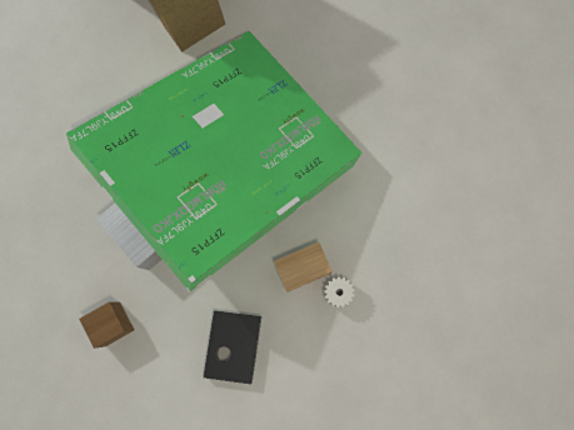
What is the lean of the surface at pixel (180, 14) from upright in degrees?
0 degrees

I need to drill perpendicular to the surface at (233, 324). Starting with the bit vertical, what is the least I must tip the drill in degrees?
0 degrees

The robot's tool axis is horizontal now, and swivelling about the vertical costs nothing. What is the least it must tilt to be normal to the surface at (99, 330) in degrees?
90 degrees

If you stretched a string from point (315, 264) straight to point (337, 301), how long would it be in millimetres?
40 mm

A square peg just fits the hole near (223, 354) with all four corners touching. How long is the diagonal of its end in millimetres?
14 mm

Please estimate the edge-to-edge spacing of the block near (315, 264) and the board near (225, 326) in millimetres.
33 mm

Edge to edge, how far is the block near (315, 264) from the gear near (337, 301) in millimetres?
6 mm

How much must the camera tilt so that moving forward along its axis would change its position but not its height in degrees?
80 degrees

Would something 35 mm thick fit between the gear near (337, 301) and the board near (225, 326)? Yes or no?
yes

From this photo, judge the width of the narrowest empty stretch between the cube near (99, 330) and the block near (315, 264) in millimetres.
146 mm

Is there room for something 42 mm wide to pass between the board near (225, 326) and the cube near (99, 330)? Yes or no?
yes

